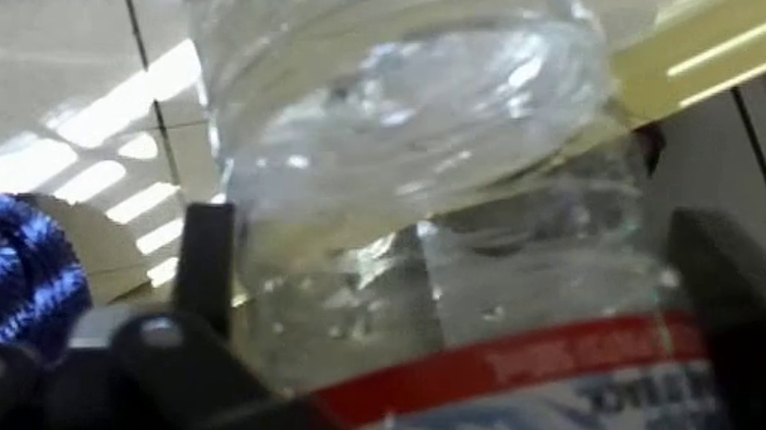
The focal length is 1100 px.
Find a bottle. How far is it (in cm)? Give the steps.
Pixel: (432, 179)
Endpoints: (237, 210), (611, 85)
Span in pixels = √((611 - 237)² + (210 - 85)²) = 394 px
Physical span ≈ 5.7 cm
Depth = focal length · physical span / span in pixels = 1100 · 5.7 / 394 = 15.9 cm
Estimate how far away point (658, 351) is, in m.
0.132
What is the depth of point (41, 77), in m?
0.252
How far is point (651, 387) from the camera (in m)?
0.129
